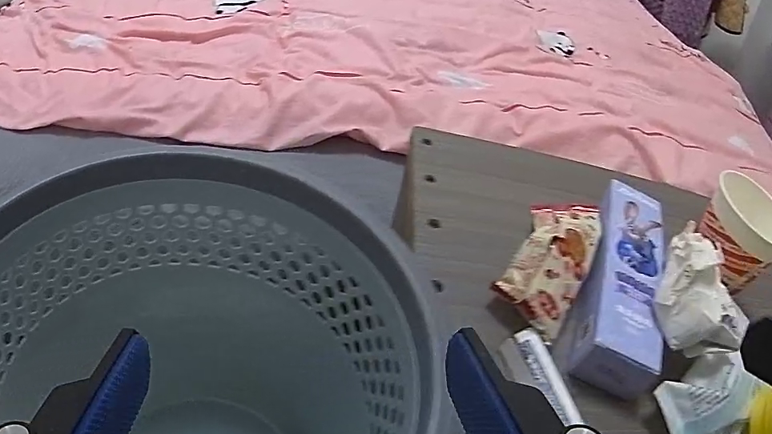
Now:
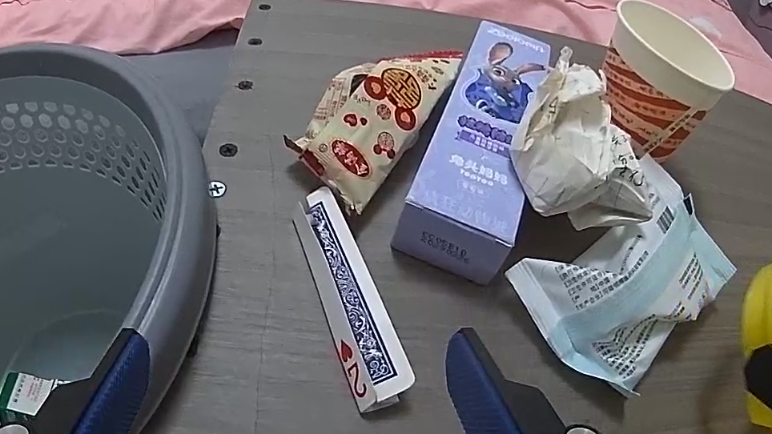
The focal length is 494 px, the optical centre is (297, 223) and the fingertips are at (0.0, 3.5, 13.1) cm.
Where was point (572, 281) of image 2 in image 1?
[696, 397]
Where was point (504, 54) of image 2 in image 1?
[633, 212]
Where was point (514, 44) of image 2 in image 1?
[638, 203]
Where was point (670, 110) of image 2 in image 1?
[749, 263]
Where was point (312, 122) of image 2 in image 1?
[511, 270]
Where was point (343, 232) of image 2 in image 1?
[549, 365]
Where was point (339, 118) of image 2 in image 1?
[540, 272]
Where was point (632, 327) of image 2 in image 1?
[725, 428]
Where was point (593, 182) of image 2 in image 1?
[711, 328]
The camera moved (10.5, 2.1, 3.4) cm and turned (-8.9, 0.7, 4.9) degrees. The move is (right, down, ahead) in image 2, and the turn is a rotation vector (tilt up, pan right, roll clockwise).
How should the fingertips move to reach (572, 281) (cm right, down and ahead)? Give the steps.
In image 1: (696, 397)
Lens distortion: too large to triangulate
Estimated depth ≈ 16.4 cm
Right of the camera ≈ 10.3 cm
Down from the camera ≈ 2.2 cm
From the fingertips = (right, down, depth) − fingertips = (10.3, 2.2, 16.4) − (0.0, 3.5, 13.1) = (10.3, -1.3, 3.3) cm
Between the fingers? no
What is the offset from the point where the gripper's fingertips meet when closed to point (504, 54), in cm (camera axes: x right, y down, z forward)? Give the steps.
In image 1: (633, 212)
Lens distortion: too large to triangulate
Estimated depth ≈ 23.2 cm
Right of the camera ≈ 10.8 cm
Down from the camera ≈ -8.9 cm
From the fingertips = (right, down, depth) − fingertips = (10.8, -8.9, 23.2) − (0.0, 3.5, 13.1) = (10.8, -12.4, 10.1) cm
Between the fingers? no
